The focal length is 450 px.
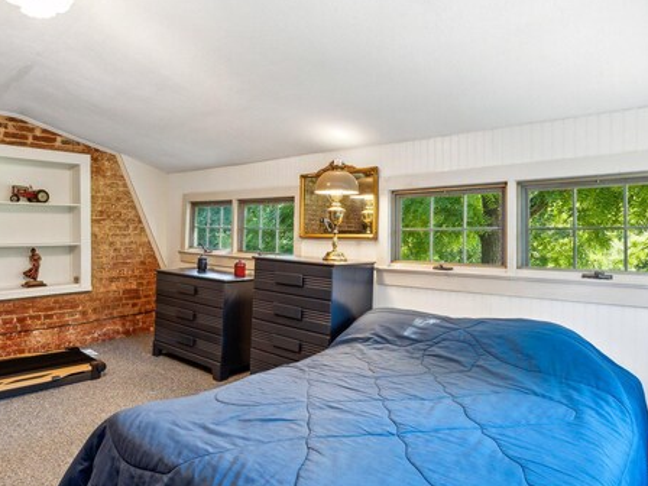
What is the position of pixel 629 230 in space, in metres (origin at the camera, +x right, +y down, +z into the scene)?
(1.61, -0.07, 2.47)

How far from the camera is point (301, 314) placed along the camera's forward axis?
3.09 metres

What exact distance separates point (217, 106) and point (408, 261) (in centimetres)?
176

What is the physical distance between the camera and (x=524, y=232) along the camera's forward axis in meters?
2.79

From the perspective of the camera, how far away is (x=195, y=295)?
3.86 metres

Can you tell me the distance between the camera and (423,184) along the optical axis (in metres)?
3.09

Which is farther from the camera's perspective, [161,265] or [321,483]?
[161,265]

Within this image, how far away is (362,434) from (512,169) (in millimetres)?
1906

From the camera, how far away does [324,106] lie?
2869 mm

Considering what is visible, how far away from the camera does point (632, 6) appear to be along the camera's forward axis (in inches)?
67.3

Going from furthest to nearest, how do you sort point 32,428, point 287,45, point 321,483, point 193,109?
point 193,109
point 32,428
point 287,45
point 321,483

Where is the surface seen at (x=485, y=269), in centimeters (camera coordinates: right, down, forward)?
(100, 16, 288)

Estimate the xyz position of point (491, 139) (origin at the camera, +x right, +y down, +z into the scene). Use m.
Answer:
(1.01, -0.63, 2.79)

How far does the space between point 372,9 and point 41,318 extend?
4062 millimetres

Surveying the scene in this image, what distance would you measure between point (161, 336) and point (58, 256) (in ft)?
4.66

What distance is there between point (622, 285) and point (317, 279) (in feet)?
5.54

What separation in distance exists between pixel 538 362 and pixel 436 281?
1.00 m

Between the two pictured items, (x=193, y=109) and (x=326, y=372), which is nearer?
(x=326, y=372)

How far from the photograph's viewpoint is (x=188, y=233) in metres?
4.95

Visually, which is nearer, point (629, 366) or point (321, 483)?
point (321, 483)

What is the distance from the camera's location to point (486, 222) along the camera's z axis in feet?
9.68

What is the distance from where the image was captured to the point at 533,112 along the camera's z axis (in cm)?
251

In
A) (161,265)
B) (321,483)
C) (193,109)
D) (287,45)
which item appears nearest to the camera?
(321,483)
